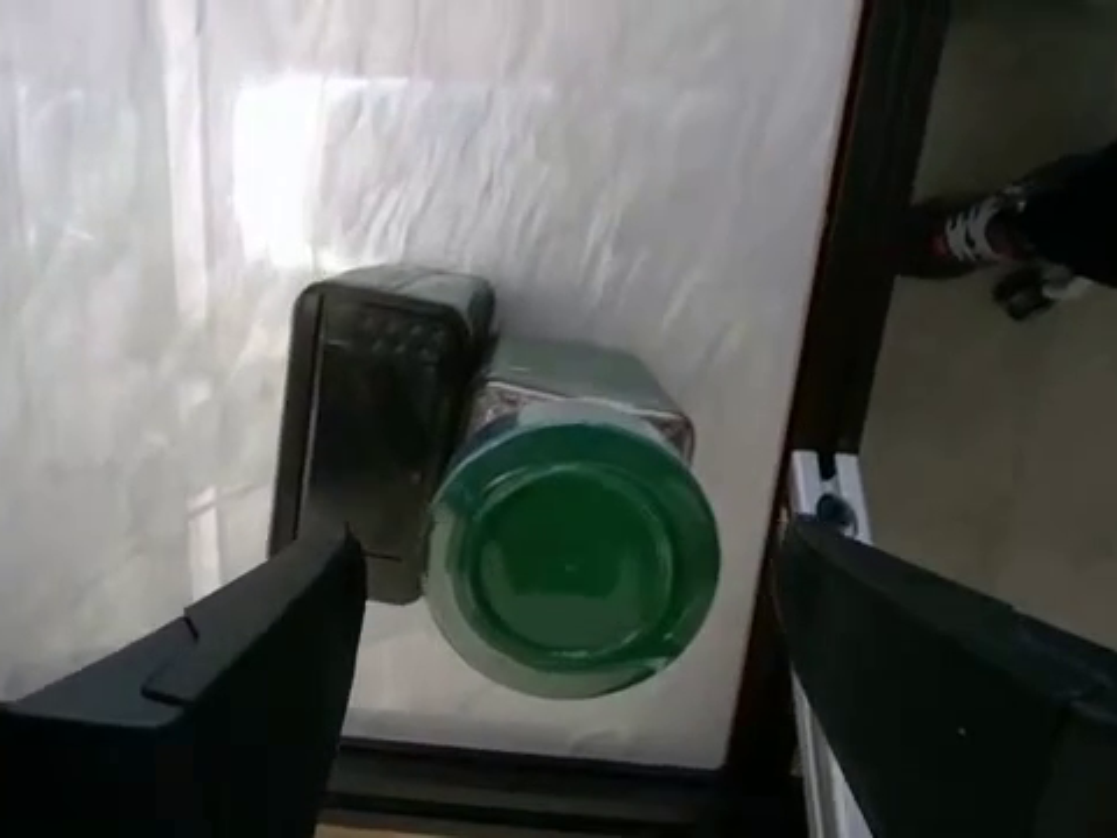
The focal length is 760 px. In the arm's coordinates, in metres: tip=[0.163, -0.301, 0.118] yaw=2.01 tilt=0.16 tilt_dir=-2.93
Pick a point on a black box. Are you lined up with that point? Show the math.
Black box: pixel (378, 406)
Going straight down, the gripper lands at: (567, 559)
Offset right in the picture: about -0.031 m
Offset up in the picture: about 0.017 m
Picture right, in the arm's axes = (cos(yaw), sin(yaw)) = (cos(2.01), sin(2.01)) = (-0.425, 0.905)
Picture up, in the arm's axes = (-sin(yaw), cos(yaw)) = (-0.905, -0.425)
Move = offset right * picture right + offset up * picture up = -0.031 * (-0.425, 0.905) + 0.017 * (-0.905, -0.425) = (-0.002, -0.035) m
Goal = tip + move = (0.163, -0.301) + (-0.002, -0.035) = (0.161, -0.336) m
Distance to move = sqrt((-0.002)^2 + (-0.035)^2) = 0.035 m
Lined up (within 0.02 m)? 0.035 >= 0.02, so no
